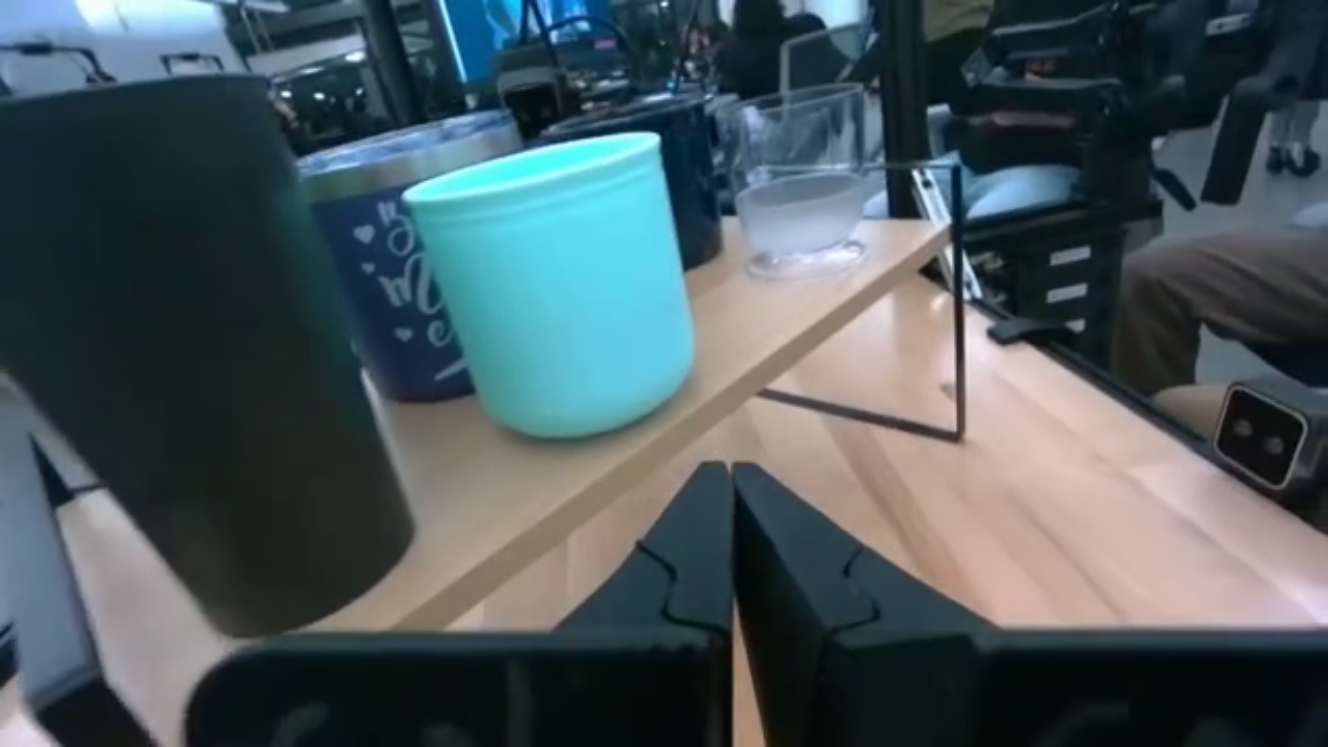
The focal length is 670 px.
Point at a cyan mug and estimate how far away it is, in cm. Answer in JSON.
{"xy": [546, 220], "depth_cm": 19.3}
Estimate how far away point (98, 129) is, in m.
0.122
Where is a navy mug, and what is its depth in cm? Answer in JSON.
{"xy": [357, 175], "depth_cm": 25.3}
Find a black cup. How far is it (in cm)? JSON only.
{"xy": [177, 355], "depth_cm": 14.4}
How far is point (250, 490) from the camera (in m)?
0.161
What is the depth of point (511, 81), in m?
0.552
